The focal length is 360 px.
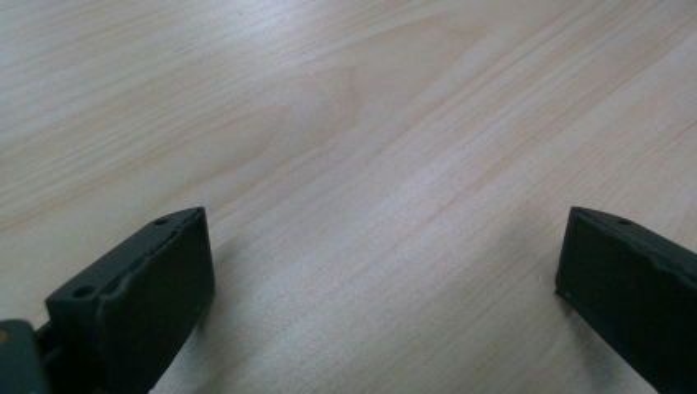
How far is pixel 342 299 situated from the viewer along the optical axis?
9.8cm

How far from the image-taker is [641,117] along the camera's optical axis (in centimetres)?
12.5

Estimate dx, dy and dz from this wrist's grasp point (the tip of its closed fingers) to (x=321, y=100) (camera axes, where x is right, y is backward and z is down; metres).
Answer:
(-0.019, -0.015, -0.042)

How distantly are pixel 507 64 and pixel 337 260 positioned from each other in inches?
3.95

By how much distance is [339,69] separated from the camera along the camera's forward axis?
0.136m

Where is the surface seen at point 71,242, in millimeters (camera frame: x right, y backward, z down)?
(-82, -105, 13)

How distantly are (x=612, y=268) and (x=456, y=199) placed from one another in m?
0.049

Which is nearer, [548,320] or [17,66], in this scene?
[548,320]

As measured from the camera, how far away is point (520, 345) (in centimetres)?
9.2

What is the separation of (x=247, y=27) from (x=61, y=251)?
0.345 ft

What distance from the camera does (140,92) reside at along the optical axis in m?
0.131

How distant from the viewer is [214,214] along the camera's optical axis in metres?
0.109

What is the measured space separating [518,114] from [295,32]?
0.303ft

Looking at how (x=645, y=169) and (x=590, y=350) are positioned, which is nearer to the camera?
(x=590, y=350)

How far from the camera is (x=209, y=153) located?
11.9 cm

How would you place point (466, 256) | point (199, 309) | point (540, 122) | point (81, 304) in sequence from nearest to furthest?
1. point (81, 304)
2. point (199, 309)
3. point (466, 256)
4. point (540, 122)

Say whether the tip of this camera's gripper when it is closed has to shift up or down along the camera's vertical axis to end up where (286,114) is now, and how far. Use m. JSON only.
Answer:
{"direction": "up", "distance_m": 0.037}

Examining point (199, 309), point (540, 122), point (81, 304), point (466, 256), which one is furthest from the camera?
point (540, 122)

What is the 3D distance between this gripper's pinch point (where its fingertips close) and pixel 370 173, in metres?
0.016

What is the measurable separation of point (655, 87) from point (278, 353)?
16.0cm

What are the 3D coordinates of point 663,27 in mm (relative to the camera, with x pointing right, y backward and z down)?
(129, -146, -70)

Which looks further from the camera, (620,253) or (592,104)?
(592,104)

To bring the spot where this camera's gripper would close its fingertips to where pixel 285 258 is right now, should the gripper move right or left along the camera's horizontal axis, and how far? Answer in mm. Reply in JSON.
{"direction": "left", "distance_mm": 28}

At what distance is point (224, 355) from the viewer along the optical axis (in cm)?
9.1

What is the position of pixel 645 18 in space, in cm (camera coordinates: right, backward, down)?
(12.4, -14.8, -7.5)

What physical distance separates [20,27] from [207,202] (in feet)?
0.400

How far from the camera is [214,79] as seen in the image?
0.133 metres
